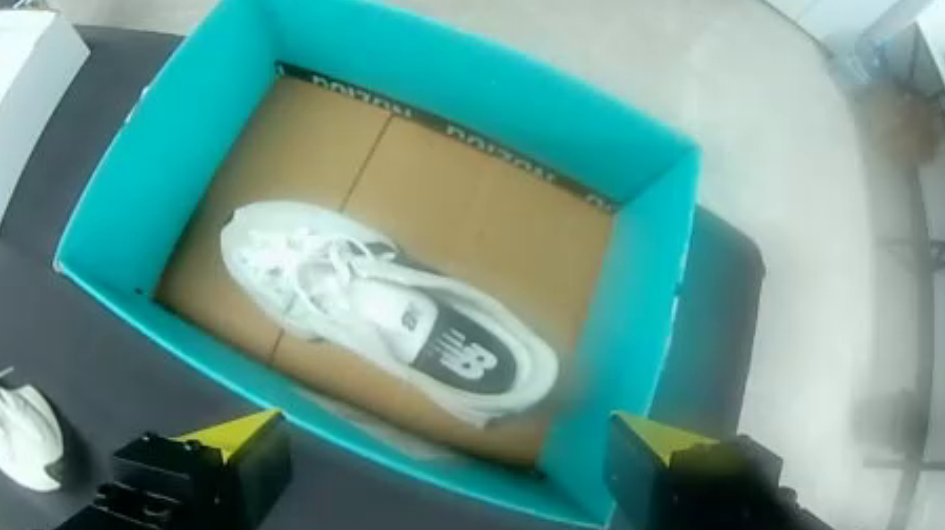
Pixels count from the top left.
Placing cropped thumbnails of the shoebox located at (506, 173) and the shoe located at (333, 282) side by side in their original left-to-right order, which would be at the right end, the shoe or the shoebox? -> The shoebox
If columns are counted from the image's right edge, is the shoebox's column number minus the shoe's negative or positive? -> Negative
